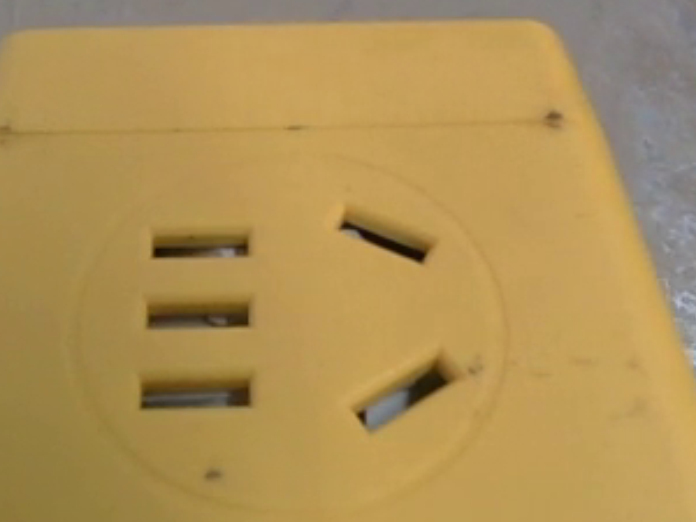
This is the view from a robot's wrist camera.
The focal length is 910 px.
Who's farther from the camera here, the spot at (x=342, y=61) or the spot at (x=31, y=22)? spot at (x=31, y=22)
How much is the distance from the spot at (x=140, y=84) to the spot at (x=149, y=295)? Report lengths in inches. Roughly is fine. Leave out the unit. 1
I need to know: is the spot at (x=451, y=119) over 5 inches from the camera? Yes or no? No
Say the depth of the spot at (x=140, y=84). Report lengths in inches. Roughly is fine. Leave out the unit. 3
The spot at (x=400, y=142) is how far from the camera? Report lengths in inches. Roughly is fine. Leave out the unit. 3
